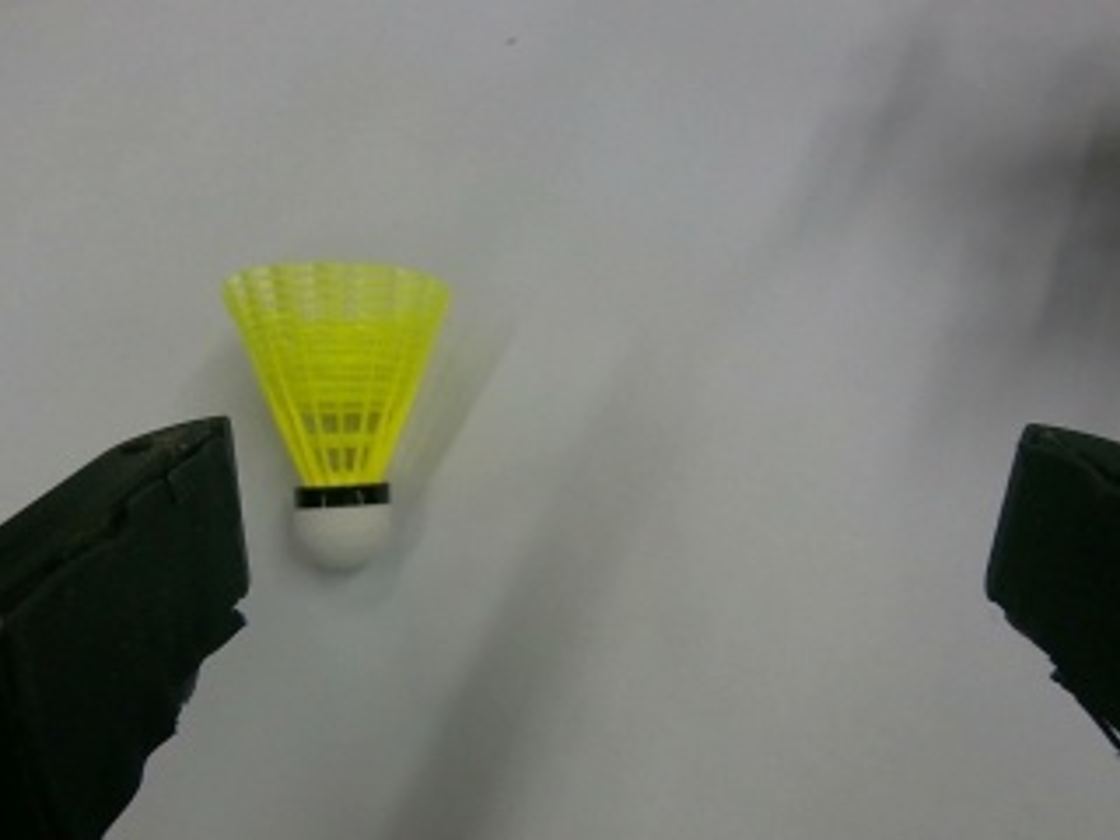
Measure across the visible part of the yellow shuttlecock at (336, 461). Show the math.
Real size: about 8.2 cm
Opposite edges: (336, 264), (336, 568)
Size in pixels = 568 - 264 = 304 px
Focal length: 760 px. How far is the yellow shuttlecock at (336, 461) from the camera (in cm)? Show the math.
Depth = focal length * real size / size in pixels = 760 * 8.2 / 304 = 20.5 cm
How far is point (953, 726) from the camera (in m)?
0.215
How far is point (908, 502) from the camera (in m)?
0.236
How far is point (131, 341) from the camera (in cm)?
24.1
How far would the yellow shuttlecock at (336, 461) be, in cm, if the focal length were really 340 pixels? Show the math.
Depth = focal length * real size / size in pixels = 340 * 8.2 / 304 = 9.2 cm
